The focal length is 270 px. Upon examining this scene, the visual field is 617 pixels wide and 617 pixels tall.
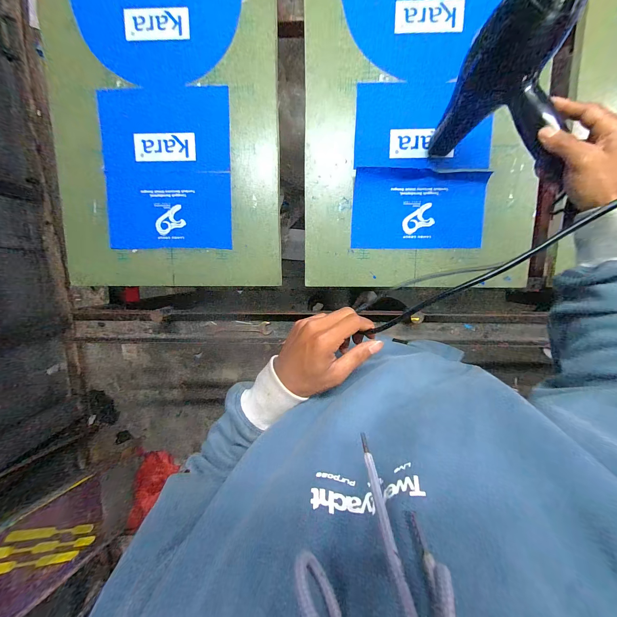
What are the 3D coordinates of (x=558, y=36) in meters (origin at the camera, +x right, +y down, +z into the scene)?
(0.265, -0.288, 0.281)

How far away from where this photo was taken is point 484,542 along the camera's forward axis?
0.505 feet

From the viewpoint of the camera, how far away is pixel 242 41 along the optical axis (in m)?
0.487

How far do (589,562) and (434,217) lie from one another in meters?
0.496

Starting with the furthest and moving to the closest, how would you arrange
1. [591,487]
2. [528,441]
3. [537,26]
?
1. [537,26]
2. [528,441]
3. [591,487]

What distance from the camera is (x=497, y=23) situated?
11.67 inches

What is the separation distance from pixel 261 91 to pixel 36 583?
1951mm

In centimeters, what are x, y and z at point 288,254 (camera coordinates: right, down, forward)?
(-4.6, -12.5, 61.3)

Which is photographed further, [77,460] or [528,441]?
[77,460]

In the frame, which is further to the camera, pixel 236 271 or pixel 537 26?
pixel 236 271

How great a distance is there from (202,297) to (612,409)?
0.612m

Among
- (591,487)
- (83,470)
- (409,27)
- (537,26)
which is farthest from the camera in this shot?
(83,470)

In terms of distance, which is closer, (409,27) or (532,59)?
(532,59)

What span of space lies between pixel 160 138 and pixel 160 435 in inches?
61.43

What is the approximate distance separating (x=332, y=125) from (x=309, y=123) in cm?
4.2

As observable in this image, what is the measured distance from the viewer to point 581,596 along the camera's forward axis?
137mm

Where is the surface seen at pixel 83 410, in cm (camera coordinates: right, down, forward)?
(-118.3, 53.4, 139.2)

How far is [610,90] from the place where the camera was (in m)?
0.478

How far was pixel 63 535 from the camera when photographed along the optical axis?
1192 mm

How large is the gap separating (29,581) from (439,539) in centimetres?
180.2

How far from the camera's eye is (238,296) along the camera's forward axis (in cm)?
56.0

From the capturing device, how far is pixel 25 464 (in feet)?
3.986

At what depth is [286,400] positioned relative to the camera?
30.3cm
